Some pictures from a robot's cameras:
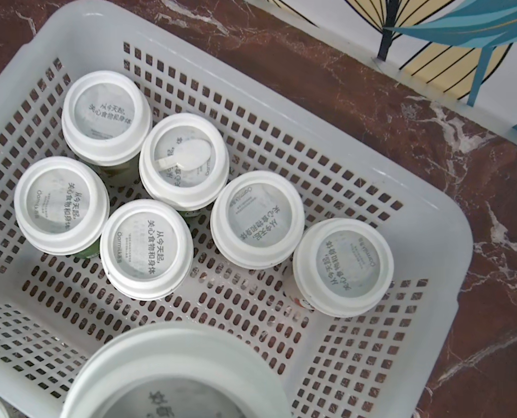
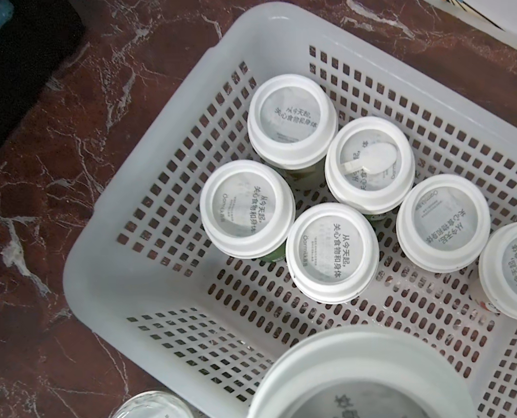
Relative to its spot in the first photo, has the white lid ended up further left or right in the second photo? Right.
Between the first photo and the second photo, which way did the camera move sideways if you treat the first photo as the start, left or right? Left.
